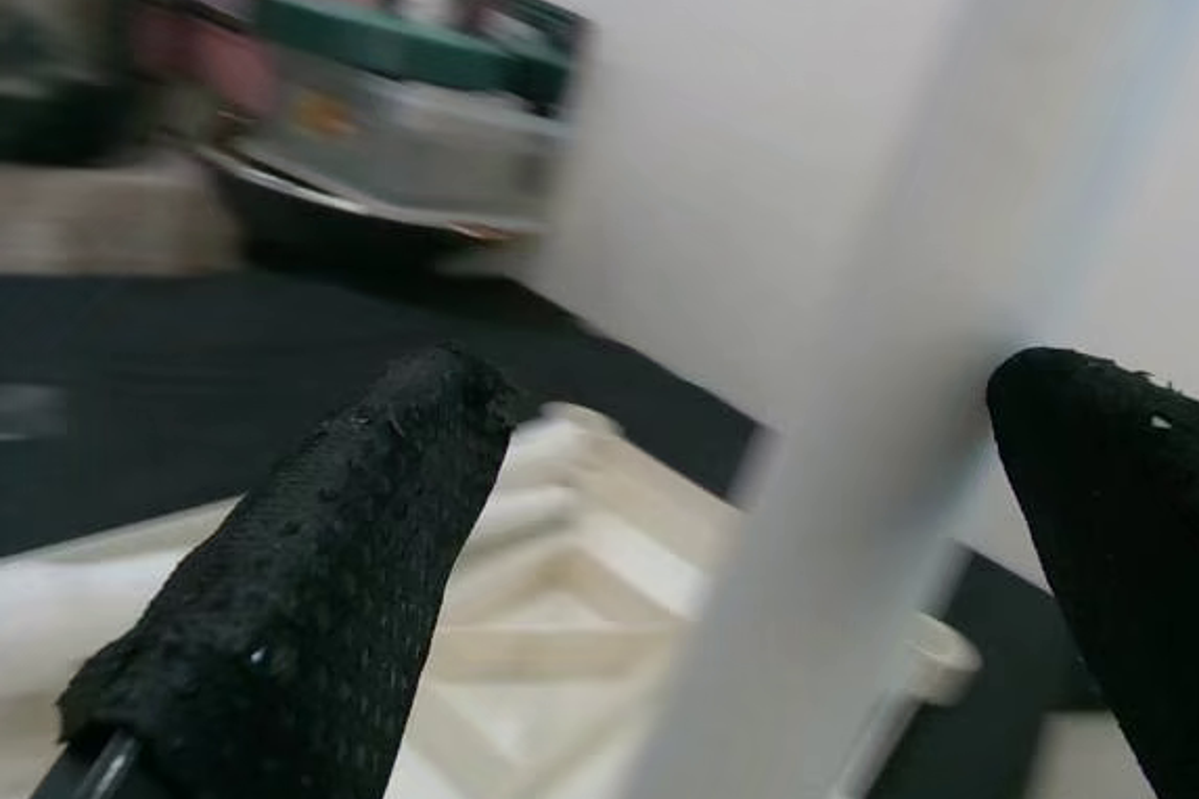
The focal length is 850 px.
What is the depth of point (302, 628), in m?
0.058
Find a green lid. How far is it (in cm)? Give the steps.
Pixel: (356, 36)
Opposite edges: (253, 10), (505, 73)
Apparent size = sqrt((505 - 253)**2 + (73 - 10)**2) = 260 px
True size ~ 24.9 cm
Depth = focal length * true size / apparent size = 850 * 24.9 / 260 = 81.4 cm
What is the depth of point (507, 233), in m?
0.947
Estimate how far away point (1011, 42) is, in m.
0.091
